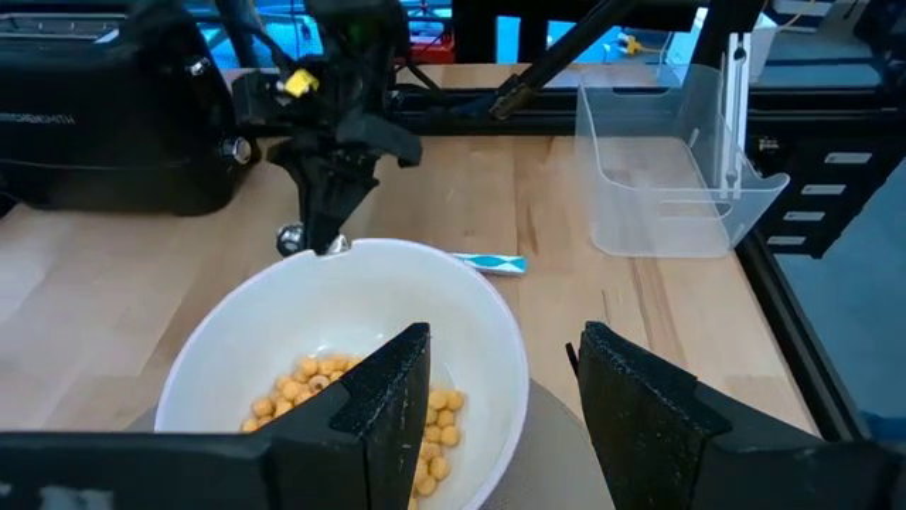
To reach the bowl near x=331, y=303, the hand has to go left.
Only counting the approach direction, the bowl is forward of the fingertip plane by eighteen centimetres.
